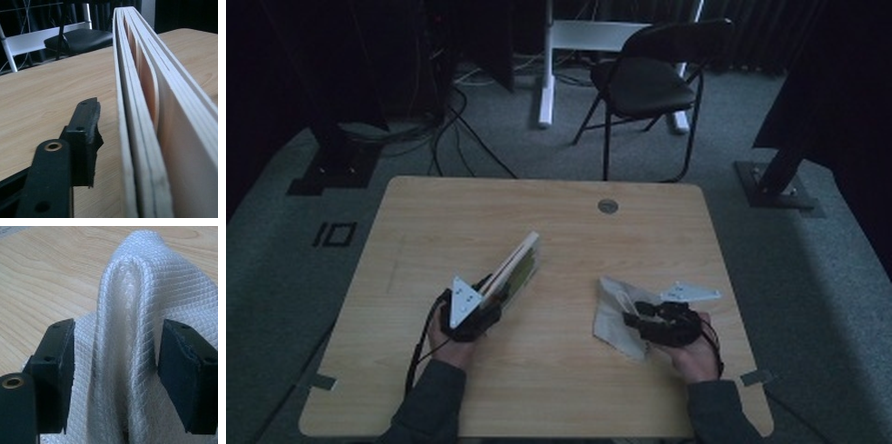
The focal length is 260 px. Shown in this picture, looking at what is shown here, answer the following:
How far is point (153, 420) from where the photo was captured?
9.7 centimetres

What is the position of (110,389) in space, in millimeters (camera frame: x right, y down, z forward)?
(0, 21, 100)

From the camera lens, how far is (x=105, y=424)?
0.321 feet

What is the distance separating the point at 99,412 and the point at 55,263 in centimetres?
16.6

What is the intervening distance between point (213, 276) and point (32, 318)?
139 millimetres

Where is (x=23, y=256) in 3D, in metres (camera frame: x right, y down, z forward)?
(-0.083, -0.076, 0.241)

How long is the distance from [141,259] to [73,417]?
7.8 cm

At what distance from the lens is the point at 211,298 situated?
148 millimetres

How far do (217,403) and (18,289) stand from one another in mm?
188

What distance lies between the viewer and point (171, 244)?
8.60 inches

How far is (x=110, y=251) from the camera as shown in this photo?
225mm

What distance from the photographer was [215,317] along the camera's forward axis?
0.465ft

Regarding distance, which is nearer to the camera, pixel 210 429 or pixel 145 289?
pixel 210 429

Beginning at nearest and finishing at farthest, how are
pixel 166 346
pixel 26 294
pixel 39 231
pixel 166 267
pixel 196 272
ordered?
pixel 166 346, pixel 166 267, pixel 196 272, pixel 26 294, pixel 39 231

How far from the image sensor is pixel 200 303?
145 millimetres

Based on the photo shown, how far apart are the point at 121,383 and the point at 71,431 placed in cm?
3.7

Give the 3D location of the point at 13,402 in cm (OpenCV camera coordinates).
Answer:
(-2.3, 1.6, 6.1)

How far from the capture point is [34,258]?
0.775 feet

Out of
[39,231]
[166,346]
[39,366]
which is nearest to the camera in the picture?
[39,366]

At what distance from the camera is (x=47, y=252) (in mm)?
238

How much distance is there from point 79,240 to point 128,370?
177 millimetres

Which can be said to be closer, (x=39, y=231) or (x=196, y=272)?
(x=196, y=272)
